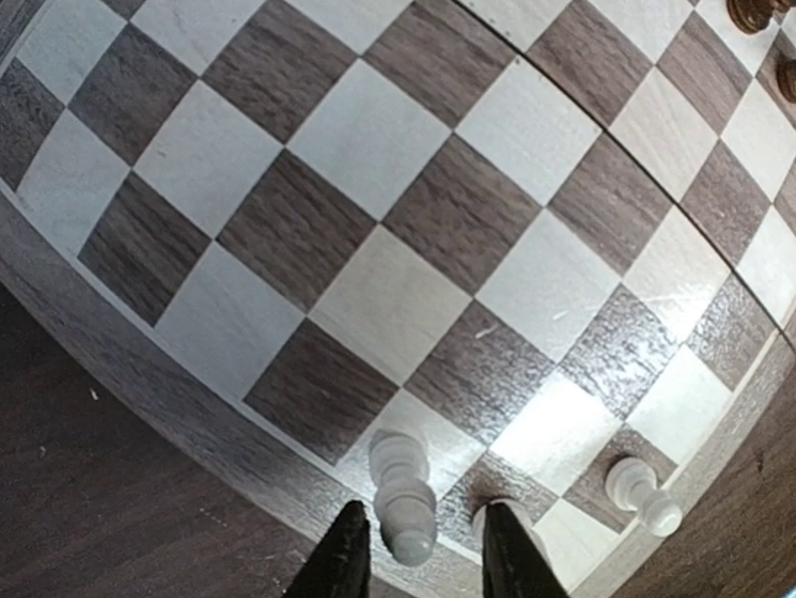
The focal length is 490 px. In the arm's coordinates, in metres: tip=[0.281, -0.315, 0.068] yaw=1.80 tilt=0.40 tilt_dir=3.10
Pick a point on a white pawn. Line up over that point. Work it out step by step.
White pawn: at (631, 489)
Going straight down, the gripper lands at: (427, 524)
Gap right in the image ~ 0.063 m
Gap up in the image ~ -0.013 m (as if seen from straight overhead; perspective puts the point's pixel above the landing spot)
Image right, in the arm's axes = (cos(yaw), sin(yaw)) = (cos(1.80), sin(1.80)) = (-0.227, 0.974)
Image up, in the arm's axes = (-sin(yaw), cos(yaw)) = (-0.974, -0.227)
Move = gap right * image right + gap up * image up = 0.063 * (-0.227, 0.974) + (-0.013) * (-0.974, -0.227) = (-0.002, 0.064) m
Target = tip + move = (0.281, -0.315) + (-0.002, 0.064) = (0.279, -0.251) m
Length of the move = sqrt((-0.002)**2 + 0.064**2) = 0.064 m
Lined up before moving (within 0.02 m)? 0.064 >= 0.02, so no
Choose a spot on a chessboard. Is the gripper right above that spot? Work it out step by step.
Chessboard: at (457, 175)
Going straight down, the gripper lands at: (427, 524)
Gap right in the image ~ 0.010 m
Gap up in the image ~ 0.076 m
Image right, in the arm's axes = (cos(yaw), sin(yaw)) = (cos(1.80), sin(1.80)) = (-0.227, 0.974)
Image up, in the arm's axes = (-sin(yaw), cos(yaw)) = (-0.974, -0.227)
Move = gap right * image right + gap up * image up = 0.010 * (-0.227, 0.974) + 0.076 * (-0.974, -0.227) = (-0.076, -0.008) m
Target = tip + move = (0.281, -0.315) + (-0.076, -0.008) = (0.205, -0.323) m
Length of the move = sqrt((-0.076)**2 + (-0.008)**2) = 0.076 m
Lined up (within 0.02 m)? 0.076 >= 0.02, so no
